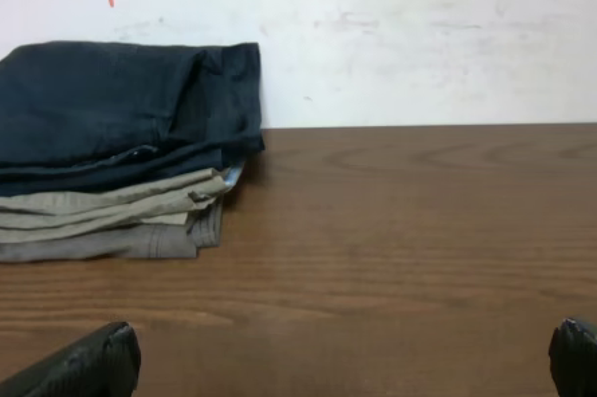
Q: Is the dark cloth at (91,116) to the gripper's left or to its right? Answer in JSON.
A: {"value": "left"}
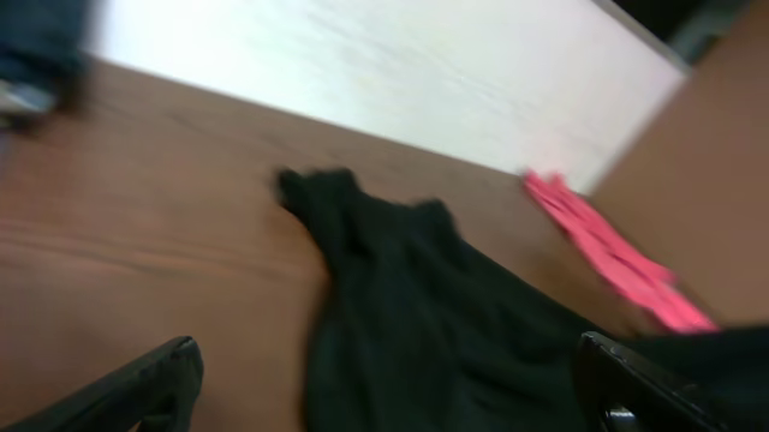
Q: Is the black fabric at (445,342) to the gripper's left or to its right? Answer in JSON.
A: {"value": "right"}
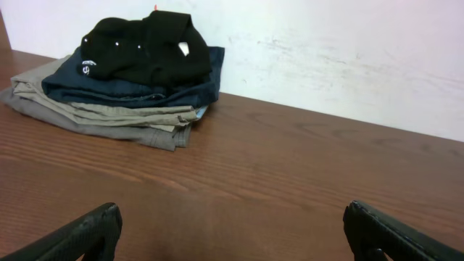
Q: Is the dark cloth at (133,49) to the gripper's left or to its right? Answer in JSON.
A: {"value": "left"}
